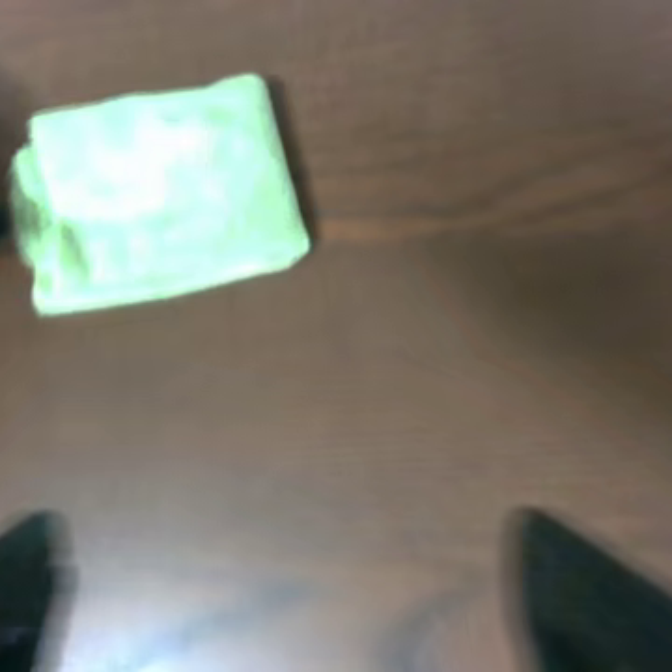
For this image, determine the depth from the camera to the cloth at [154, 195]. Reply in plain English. Approximately 0.316 metres.
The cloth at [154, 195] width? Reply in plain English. Close to 0.108 metres.
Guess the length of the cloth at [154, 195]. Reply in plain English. I'd guess 0.157 metres.
